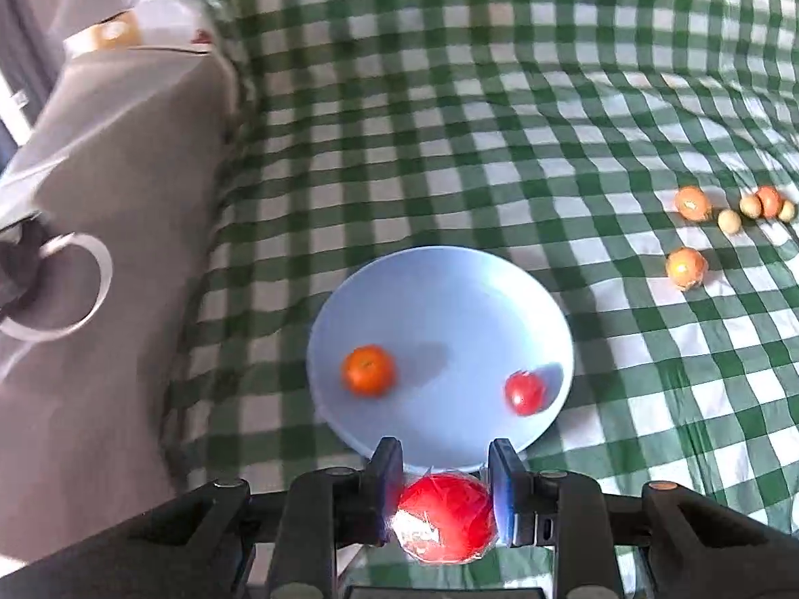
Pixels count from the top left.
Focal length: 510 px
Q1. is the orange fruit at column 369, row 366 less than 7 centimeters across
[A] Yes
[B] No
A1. A

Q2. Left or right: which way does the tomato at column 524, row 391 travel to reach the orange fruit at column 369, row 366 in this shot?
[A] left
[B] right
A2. A

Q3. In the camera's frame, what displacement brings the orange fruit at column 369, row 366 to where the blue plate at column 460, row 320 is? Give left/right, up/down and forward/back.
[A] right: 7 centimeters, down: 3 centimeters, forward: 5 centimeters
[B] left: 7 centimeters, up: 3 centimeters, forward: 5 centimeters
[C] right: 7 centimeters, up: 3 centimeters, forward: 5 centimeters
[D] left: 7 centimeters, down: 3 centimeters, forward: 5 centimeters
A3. C

